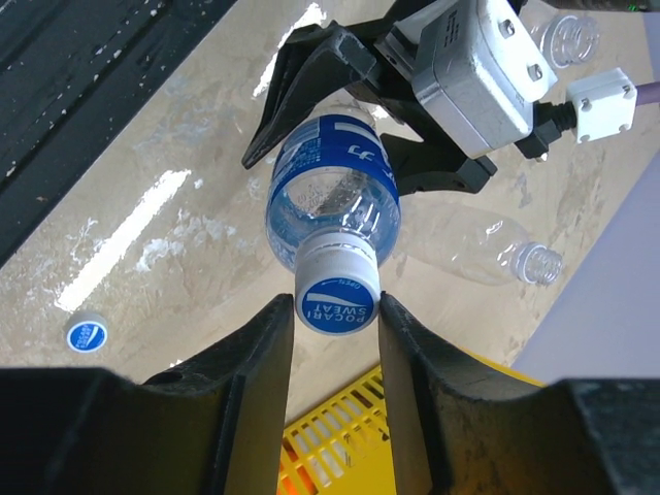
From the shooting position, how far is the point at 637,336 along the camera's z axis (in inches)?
25.49

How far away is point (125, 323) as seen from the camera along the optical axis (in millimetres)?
360

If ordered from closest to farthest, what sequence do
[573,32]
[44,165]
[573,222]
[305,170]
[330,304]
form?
1. [330,304]
2. [305,170]
3. [573,32]
4. [44,165]
5. [573,222]

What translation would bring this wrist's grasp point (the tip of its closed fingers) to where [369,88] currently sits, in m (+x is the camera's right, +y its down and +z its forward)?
(0.017, -0.100, 0.051)

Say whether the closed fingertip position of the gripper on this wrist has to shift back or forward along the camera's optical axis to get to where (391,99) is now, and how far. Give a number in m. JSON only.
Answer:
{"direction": "forward", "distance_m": 0.054}

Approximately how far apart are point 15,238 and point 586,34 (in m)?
0.42

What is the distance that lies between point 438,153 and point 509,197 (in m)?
0.42

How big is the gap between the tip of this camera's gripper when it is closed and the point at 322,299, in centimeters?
1.4

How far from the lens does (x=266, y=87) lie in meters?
0.36

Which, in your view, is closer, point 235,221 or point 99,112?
point 99,112

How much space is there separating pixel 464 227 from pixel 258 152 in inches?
7.70

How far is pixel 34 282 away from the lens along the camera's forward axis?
315 millimetres

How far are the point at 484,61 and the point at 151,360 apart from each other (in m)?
0.38

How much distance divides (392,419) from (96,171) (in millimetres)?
311

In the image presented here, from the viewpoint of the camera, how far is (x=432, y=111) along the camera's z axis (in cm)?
14.2

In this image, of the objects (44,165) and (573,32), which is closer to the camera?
(573,32)

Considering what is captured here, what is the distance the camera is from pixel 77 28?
0.924ft

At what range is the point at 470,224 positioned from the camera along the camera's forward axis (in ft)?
1.16

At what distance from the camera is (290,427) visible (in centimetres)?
48.1

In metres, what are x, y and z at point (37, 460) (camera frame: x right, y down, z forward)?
(-0.023, 0.016, 0.031)

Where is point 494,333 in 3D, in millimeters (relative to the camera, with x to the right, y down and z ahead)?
(260, 133, 673)

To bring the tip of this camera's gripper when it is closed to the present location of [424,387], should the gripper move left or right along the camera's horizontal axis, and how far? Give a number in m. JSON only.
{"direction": "right", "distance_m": 0.017}

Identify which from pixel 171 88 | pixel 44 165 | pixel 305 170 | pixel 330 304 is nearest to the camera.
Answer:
pixel 330 304

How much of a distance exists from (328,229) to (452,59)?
7.3 centimetres

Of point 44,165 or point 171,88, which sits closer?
point 44,165

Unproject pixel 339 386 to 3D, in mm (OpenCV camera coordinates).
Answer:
(2, 170, 520)

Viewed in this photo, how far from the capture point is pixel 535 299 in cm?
71.0
